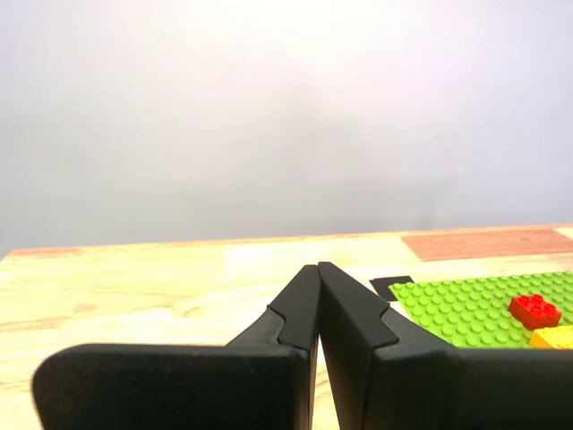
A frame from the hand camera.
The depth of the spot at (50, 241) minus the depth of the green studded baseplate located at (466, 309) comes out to 62.6 centimeters.
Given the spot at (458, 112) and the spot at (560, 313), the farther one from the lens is the spot at (458, 112).
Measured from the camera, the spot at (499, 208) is 121.4 centimeters away.
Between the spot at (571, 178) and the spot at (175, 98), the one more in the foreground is the spot at (175, 98).
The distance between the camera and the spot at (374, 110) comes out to 101.0 centimeters.
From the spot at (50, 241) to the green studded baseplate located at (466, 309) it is 107.9 centimeters.
